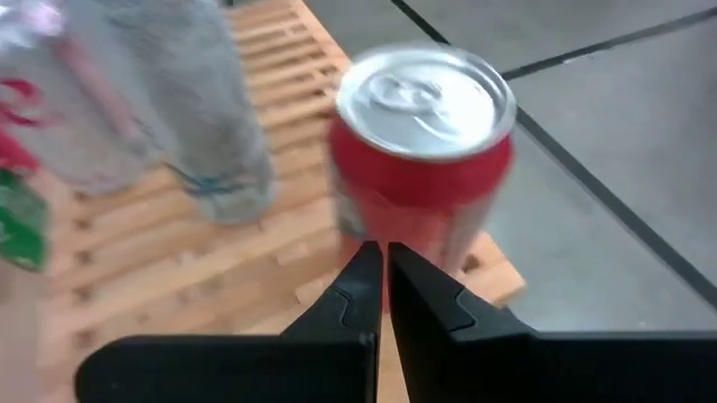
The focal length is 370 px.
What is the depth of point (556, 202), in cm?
143.5
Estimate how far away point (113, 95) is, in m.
0.216
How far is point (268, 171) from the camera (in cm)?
22.1
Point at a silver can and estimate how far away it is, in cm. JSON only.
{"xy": [71, 127], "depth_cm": 19.9}
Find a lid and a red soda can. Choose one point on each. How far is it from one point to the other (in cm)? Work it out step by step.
Lid: at (427, 102), depth: about 11.3 cm
Red soda can: at (421, 149), depth: about 10.3 cm
Gap across the image: about 1.6 cm
Depth gap = 11.3 - 10.3 = 1.0 cm
Straight-line distance = sqrt(gap across the image^2 + depth gap^2) = sqrt(1.6^2 + 1.0^2) = 1.9 cm
